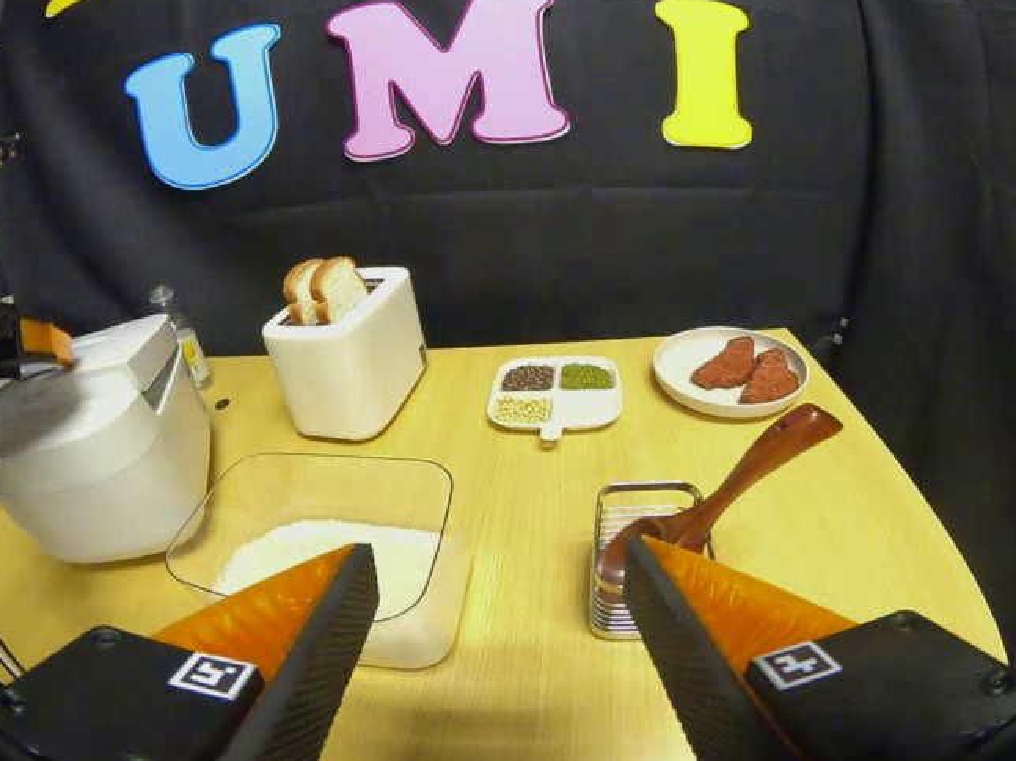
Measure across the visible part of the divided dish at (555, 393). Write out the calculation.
True size ≈ 16.4 cm
Edge pixels: (487, 401), (622, 396)
Apparent size = √((622 - 487)² + (401 - 396)²) = 135 px
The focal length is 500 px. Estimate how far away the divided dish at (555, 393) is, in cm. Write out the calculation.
Distance from the camera = focal length × true size / apparent size = 500 × 16.4 / 135 = 60.7 cm
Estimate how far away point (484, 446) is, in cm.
54.3
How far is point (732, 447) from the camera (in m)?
0.470
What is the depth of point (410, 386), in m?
0.667
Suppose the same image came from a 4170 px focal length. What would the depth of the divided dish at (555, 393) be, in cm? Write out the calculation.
Distance from the camera = focal length × true size / apparent size = 4170 × 16.4 / 135 = 506.6 cm
